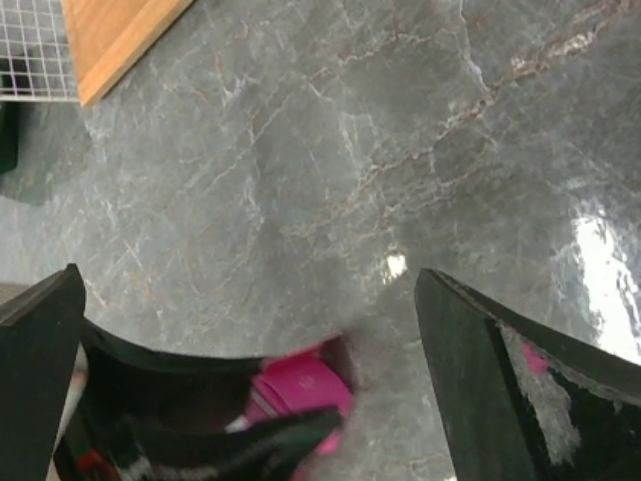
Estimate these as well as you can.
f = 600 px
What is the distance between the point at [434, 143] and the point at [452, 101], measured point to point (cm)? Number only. 1.8
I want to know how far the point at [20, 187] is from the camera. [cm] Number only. 61.7
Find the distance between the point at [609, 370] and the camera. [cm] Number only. 8.8
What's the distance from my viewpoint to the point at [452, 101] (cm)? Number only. 23.2
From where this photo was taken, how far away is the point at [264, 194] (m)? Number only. 0.321
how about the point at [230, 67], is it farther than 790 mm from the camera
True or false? False
